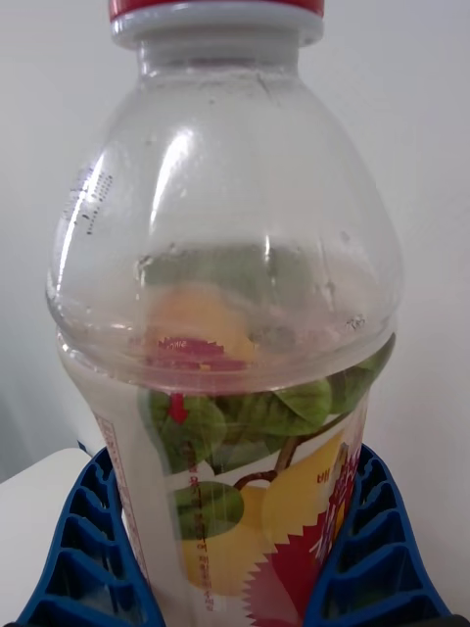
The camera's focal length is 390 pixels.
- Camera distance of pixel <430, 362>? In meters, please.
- 0.216 m
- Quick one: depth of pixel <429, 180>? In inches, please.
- 7.4 in
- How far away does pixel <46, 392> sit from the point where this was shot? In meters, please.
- 0.708 m
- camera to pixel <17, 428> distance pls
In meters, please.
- 0.943 m
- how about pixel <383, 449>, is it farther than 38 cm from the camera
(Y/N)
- N
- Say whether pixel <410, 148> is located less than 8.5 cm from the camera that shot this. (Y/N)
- N
